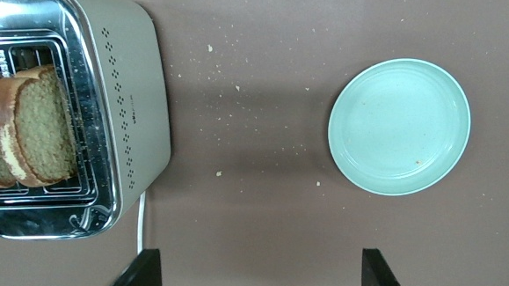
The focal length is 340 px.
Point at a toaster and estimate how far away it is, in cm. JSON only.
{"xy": [97, 37], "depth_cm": 30.6}
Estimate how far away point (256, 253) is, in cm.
55.7
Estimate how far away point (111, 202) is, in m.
0.33
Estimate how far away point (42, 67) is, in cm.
30.3
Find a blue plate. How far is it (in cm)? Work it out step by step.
Position in the image: (399, 125)
Endpoints: (329, 127), (469, 127)
Apparent size = 469 − 329 = 140 px
Real size ≈ 19.9 cm
Distance from the camera = focal length × real size / apparent size = 340 × 19.9 / 140 = 48.3 cm
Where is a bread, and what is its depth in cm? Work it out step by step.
Position in the image: (38, 149)
Endpoints: (22, 71), (45, 184)
Apparent size = √((45 − 22)² + (184 − 71)²) = 115 px
Real size ≈ 10.0 cm
Distance from the camera = focal length × real size / apparent size = 340 × 10.0 / 115 = 29.6 cm
